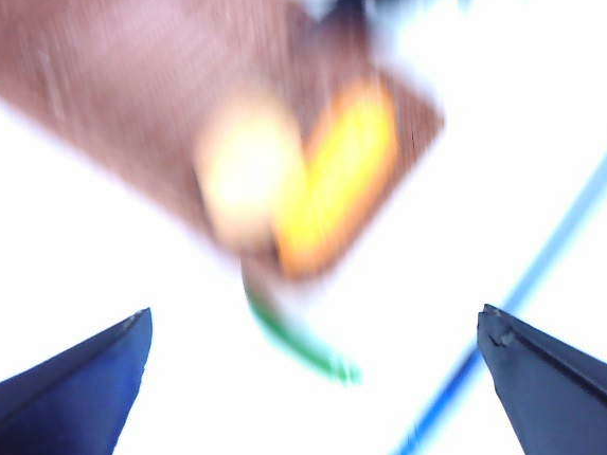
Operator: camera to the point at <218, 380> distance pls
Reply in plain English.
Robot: The camera is 37.6 cm from the point at <218, 380>.
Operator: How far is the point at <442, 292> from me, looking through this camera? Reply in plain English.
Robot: Roughly 40.1 cm.
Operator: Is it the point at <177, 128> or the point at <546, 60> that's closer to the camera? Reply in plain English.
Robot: I'd say the point at <177, 128>.
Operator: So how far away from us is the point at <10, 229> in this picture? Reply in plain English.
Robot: Roughly 41.7 cm from the viewpoint.
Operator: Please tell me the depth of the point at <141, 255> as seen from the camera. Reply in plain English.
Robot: I'd say 40.5 cm.
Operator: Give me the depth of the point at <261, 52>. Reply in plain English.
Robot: Estimated at 41.4 cm.
